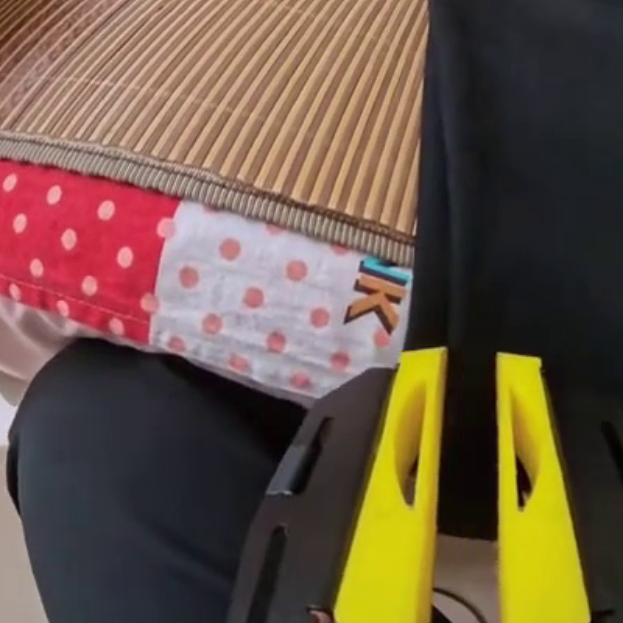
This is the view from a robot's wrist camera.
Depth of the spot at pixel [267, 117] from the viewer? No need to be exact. 0.25 m
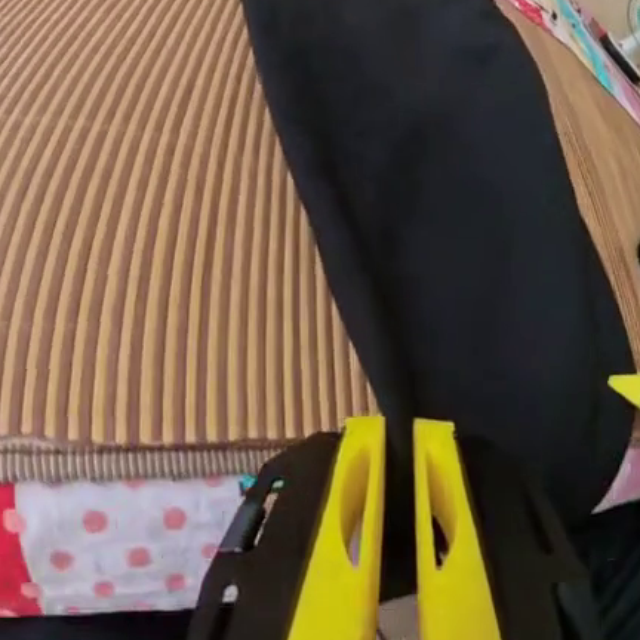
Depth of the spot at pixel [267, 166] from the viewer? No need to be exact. 0.25 m
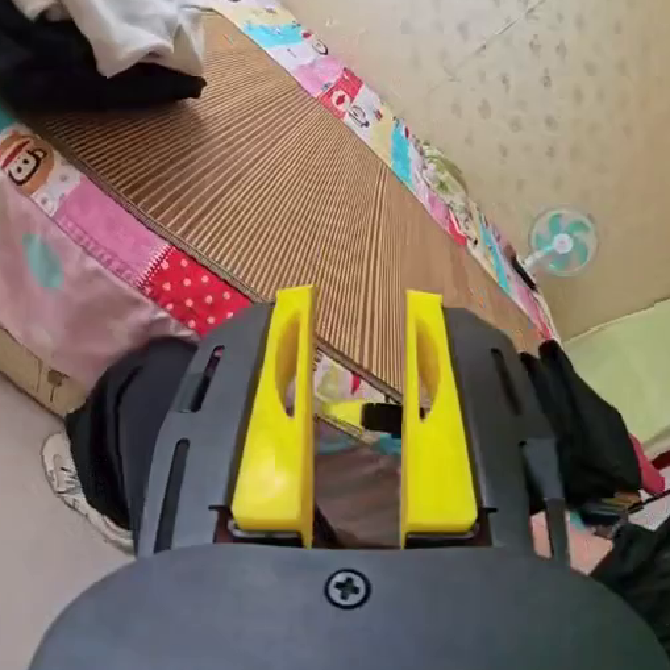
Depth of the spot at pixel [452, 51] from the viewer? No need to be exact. 1.55 m
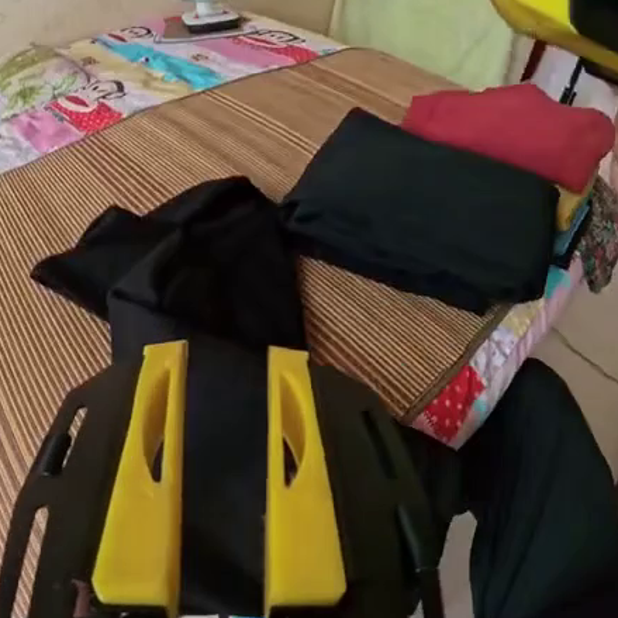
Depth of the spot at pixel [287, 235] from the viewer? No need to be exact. 0.56 m
